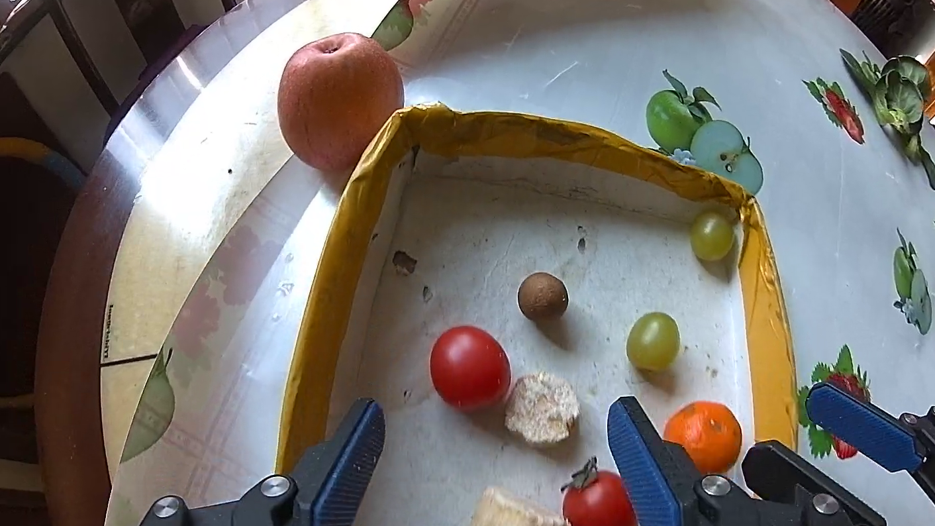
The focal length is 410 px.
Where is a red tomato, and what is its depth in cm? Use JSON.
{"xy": [469, 360], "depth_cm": 14.4}
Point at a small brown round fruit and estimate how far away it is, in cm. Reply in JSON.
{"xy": [542, 295], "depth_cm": 16.6}
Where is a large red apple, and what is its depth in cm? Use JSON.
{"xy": [340, 85], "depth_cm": 15.9}
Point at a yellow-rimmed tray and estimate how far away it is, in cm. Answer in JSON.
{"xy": [487, 199], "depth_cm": 19.5}
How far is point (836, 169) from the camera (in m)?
0.226
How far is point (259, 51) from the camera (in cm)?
28.9
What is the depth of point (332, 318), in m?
0.135
